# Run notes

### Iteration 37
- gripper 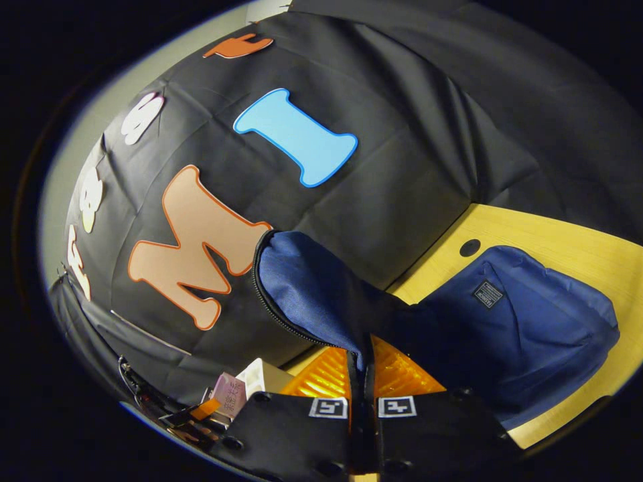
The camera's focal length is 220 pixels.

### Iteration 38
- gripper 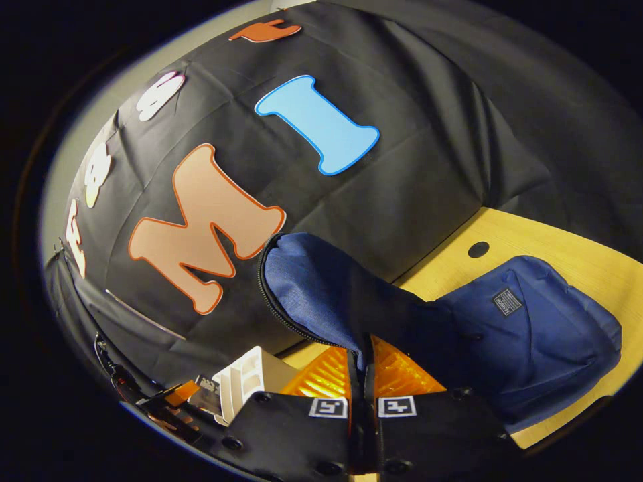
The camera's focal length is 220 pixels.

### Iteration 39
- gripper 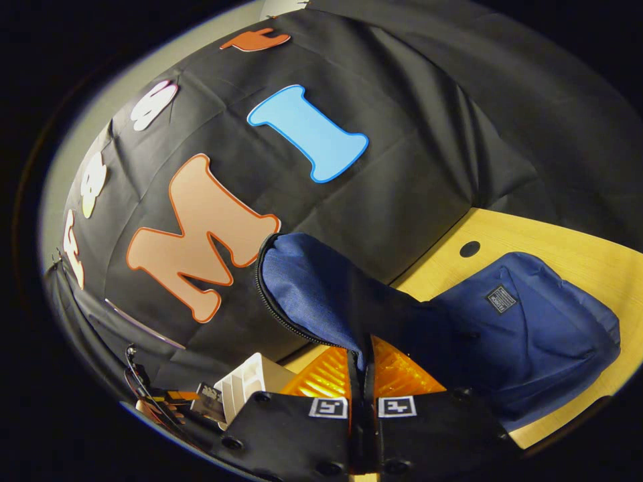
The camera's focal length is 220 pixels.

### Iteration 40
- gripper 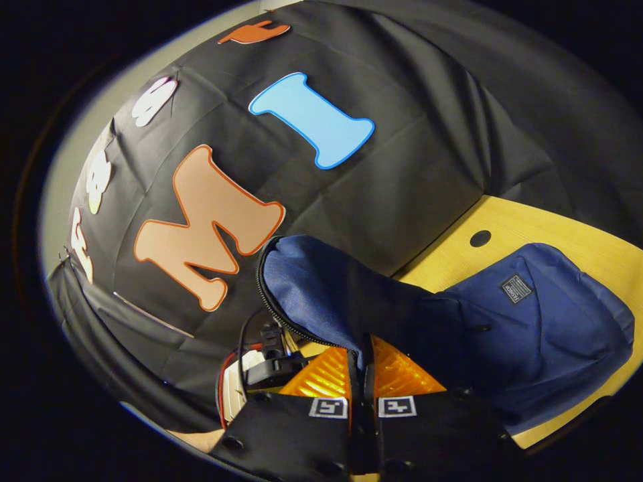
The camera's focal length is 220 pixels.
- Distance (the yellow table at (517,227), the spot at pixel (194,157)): 29.5 in
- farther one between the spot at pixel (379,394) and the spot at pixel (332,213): the spot at pixel (332,213)
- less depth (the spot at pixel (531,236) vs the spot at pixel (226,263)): the spot at pixel (531,236)
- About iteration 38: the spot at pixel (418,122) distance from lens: 15.5 in
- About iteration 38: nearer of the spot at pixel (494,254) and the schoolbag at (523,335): the schoolbag at (523,335)
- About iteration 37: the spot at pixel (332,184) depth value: 17.3 in
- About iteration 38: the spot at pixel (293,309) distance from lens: 4.7 in
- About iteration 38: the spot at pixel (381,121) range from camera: 15.7 in
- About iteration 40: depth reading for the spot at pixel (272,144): 16.2 in
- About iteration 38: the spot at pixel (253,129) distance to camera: 15.7 in
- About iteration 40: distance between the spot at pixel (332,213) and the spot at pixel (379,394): 16.0 in
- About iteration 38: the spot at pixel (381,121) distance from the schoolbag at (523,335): 20.8 in
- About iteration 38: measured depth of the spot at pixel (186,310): 18.0 in
